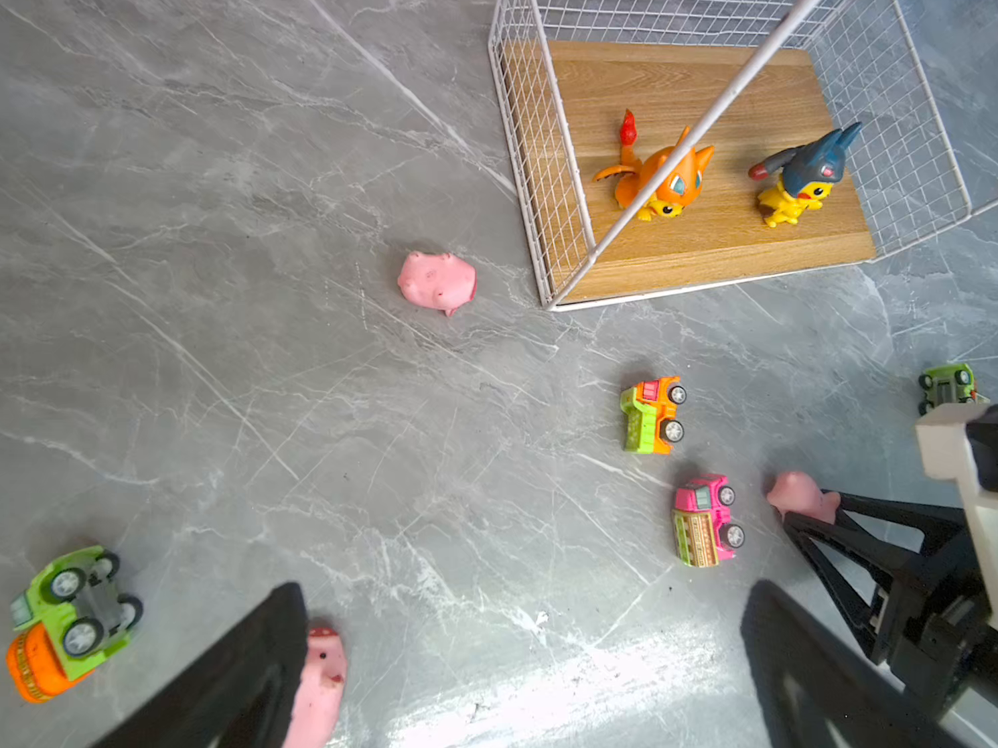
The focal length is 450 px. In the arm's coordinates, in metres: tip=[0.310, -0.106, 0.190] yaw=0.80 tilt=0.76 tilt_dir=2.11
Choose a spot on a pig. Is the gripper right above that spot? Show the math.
Pig: pixel (440, 279)
Where the gripper would land: (448, 529)
Error right in the picture ≈ -0.014 m
Error up in the picture ≈ 0.130 m
Picture right, in the arm's axes = (cos(yaw), sin(yaw)) = (cos(0.80), sin(0.80)) = (0.697, 0.717)
Picture up, in the arm's axes = (-sin(yaw), cos(yaw)) = (-0.717, 0.697)
Move = error right × picture right + error up × picture up = -0.014 × (0.697, 0.717) + 0.130 × (-0.717, 0.697) = (-0.103, 0.081) m
Goal = tip + move = (0.310, -0.106) + (-0.103, 0.081) = (0.207, -0.025) m
Length of the move = √((-0.103)² + 0.081²) = 0.131 m
Lined up (within 0.02 m)? 0.131 ≥ 0.02, so no
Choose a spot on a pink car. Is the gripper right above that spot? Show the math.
Pink car: pixel (708, 536)
Where the gripper would land: (448, 529)
Error right in the picture ≈ 0.153 m
Error up in the picture ≈ -0.006 m
Picture right, in the arm's axes = (cos(yaw), sin(yaw)) = (cos(0.80), sin(0.80)) = (0.697, 0.717)
Picture up, in the arm's axes = (-sin(yaw), cos(yaw)) = (-0.717, 0.697)
Move = error right × picture right + error up × picture up = 0.153 × (0.697, 0.717) + (-0.006) × (-0.717, 0.697) = (0.111, 0.106) m
Goal = tip + move = (0.310, -0.106) + (0.111, 0.106) = (0.421, 0.000) m
Length of the move = √(0.111² + 0.106²) = 0.153 m
Lined up (within 0.02 m)? 0.153 ≥ 0.02, so no
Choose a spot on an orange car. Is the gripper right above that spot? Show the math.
Orange car: pixel (650, 402)
Where the gripper would land: (448, 529)
Error right in the picture ≈ 0.120 m
Error up in the picture ≈ 0.069 m
Picture right, in the arm's axes = (cos(yaw), sin(yaw)) = (cos(0.80), sin(0.80)) = (0.697, 0.717)
Picture up, in the arm's axes = (-sin(yaw), cos(yaw)) = (-0.717, 0.697)
Move = error right × picture right + error up × picture up = 0.120 × (0.697, 0.717) + 0.069 × (-0.717, 0.697) = (0.034, 0.134) m
Goal = tip + move = (0.310, -0.106) + (0.034, 0.134) = (0.344, 0.028) m
Length of the move = √(0.034² + 0.134²) = 0.138 m
Lined up (within 0.02 m)? 0.138 ≥ 0.02, so no
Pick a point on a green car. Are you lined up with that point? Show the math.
Green car: pixel (949, 385)
Where the gripper would land: (448, 529)
Error right in the picture ≈ 0.388 m
Error up in the picture ≈ 0.093 m
Picture right, in the arm's axes = (cos(yaw), sin(yaw)) = (cos(0.80), sin(0.80)) = (0.697, 0.717)
Picture up, in the arm's axes = (-sin(yaw), cos(yaw)) = (-0.717, 0.697)
Move = error right × picture right + error up × picture up = 0.388 × (0.697, 0.717) + 0.093 × (-0.717, 0.697) = (0.204, 0.343) m
Goal = tip + move = (0.310, -0.106) + (0.204, 0.343) = (0.514, 0.237) m
Length of the move = √(0.204² + 0.343²) = 0.399 m
Lined up (within 0.02 m)? 0.399 ≥ 0.02, so no
